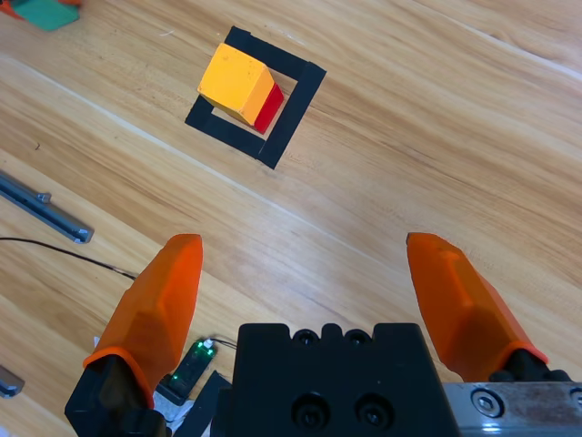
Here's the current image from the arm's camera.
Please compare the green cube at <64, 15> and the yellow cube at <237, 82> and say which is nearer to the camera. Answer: yellow cube
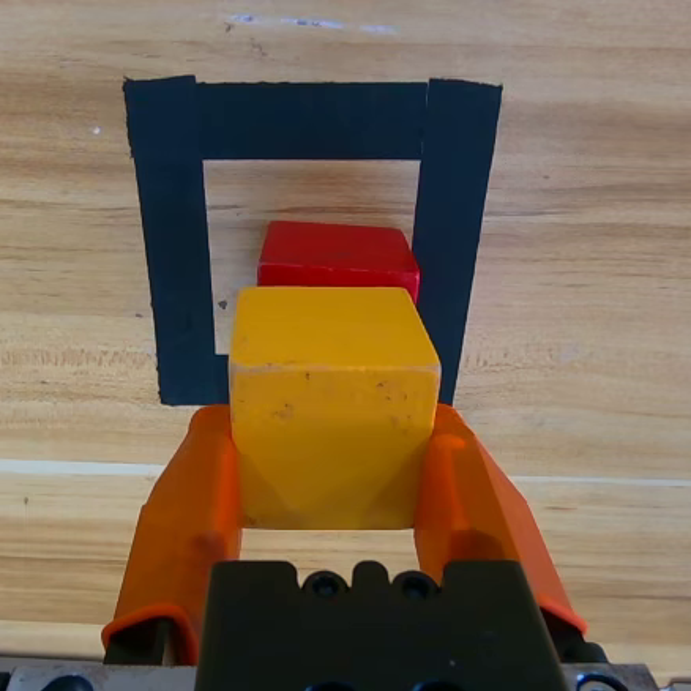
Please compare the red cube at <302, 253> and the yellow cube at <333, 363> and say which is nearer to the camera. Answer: yellow cube
